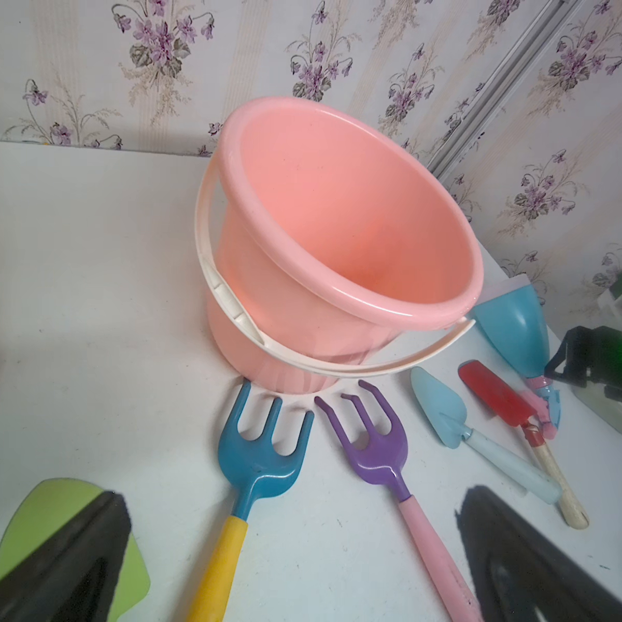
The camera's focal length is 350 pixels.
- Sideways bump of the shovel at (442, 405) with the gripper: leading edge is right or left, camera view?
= right
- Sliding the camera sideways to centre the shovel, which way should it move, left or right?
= right
